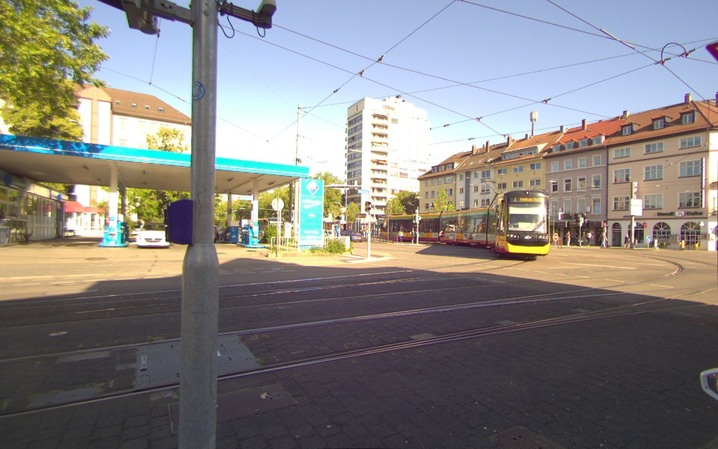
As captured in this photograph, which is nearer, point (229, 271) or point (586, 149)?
point (229, 271)

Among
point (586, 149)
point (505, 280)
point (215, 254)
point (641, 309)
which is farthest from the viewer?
point (586, 149)

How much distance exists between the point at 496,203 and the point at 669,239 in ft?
145

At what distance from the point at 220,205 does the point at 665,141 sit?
5939 cm

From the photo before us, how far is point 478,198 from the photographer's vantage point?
248ft

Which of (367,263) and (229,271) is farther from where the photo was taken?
(367,263)

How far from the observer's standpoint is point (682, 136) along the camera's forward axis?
47.2 m

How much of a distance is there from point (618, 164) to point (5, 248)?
214 ft

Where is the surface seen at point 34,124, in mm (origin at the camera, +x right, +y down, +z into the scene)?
(-36981, -11157, 41550)

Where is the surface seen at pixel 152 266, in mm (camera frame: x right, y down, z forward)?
(-7436, 1361, 13105)

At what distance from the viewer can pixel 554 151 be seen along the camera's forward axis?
6133cm

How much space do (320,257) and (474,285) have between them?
31.2 feet

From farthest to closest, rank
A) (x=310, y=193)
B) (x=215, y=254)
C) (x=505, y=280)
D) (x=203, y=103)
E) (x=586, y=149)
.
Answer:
(x=586, y=149) → (x=310, y=193) → (x=215, y=254) → (x=505, y=280) → (x=203, y=103)

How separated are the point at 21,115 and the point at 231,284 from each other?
165 ft

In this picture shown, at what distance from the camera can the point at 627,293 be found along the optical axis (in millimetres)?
8215

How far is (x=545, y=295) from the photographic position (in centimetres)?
772

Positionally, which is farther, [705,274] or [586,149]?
[586,149]

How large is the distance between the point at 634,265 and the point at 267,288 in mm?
14827

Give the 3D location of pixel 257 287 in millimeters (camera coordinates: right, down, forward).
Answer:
(-2305, 1284, 8145)

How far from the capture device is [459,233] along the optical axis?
35012 mm

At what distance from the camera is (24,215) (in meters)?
25.9

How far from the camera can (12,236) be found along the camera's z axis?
66.3 ft

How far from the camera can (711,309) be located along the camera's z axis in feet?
22.1
